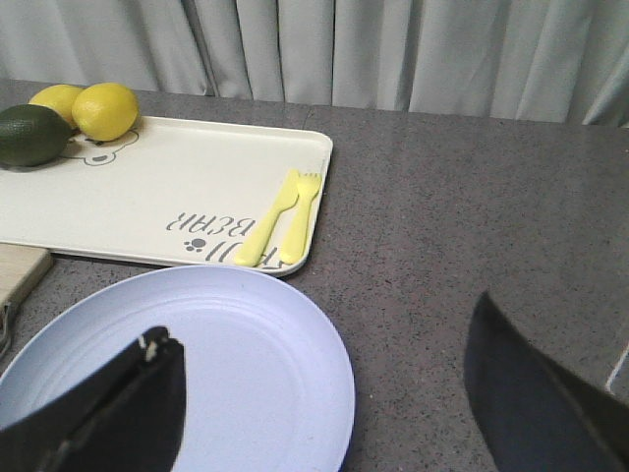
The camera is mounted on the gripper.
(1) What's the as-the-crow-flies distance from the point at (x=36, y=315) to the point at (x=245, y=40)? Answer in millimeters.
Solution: I'd say 453 millimeters.
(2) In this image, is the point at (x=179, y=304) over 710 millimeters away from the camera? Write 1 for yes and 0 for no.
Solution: 0
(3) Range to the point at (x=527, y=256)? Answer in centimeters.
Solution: The depth is 46 centimeters.
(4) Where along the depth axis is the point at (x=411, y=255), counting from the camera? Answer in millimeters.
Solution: It's about 454 millimeters away.
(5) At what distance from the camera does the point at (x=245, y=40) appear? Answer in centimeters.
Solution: I'd say 68 centimeters.
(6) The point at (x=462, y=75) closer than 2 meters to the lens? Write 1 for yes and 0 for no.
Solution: 1
